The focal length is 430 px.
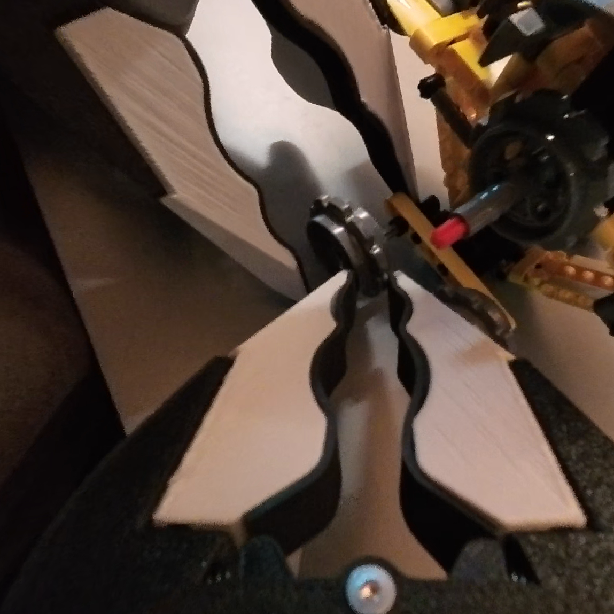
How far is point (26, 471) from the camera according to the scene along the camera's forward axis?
13.8 centimetres

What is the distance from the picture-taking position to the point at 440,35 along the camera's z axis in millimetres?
129

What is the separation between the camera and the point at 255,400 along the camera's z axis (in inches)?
3.42

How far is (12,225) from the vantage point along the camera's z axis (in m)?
0.17

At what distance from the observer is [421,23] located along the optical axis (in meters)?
0.13

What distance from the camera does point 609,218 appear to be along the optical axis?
0.356 feet

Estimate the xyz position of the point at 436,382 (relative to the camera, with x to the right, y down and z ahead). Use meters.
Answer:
(0.028, 0.016, 0.085)

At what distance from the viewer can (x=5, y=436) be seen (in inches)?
5.20

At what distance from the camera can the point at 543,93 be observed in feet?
0.29

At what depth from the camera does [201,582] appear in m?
0.06
